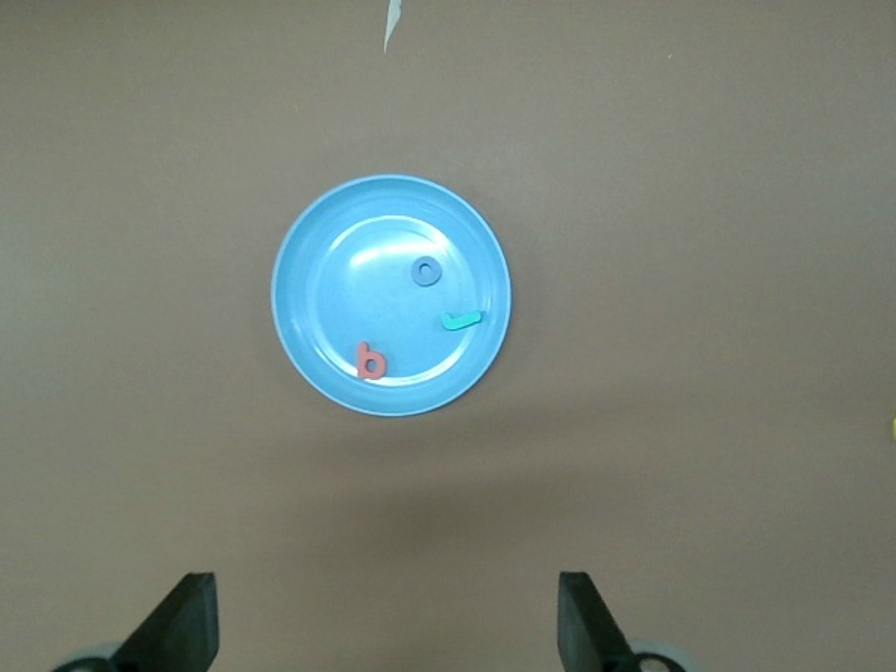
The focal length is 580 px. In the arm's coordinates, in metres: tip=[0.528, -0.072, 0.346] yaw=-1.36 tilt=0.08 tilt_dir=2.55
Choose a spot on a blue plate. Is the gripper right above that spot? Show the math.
Blue plate: pixel (394, 285)
Spot straight below the gripper: (438, 381)
Offset right in the image ≈ -0.037 m
Offset up in the image ≈ 0.081 m
Image right, in the arm's axes = (cos(yaw), sin(yaw)) = (cos(-1.36), sin(-1.36)) = (0.209, -0.978)
Image up, in the arm's axes = (-sin(yaw), cos(yaw)) = (0.978, 0.209)
Move = offset right × image right + offset up × image up = -0.037 × (0.209, -0.978) + 0.081 × (0.978, 0.209) = (0.071, 0.053) m
Target = tip + move = (0.528, -0.072) + (0.071, 0.053) = (0.599, -0.019) m
Length of the move = √(0.071² + 0.053²) = 0.089 m
Lined up (within 0.02 m)? 0.089 ≥ 0.02, so no
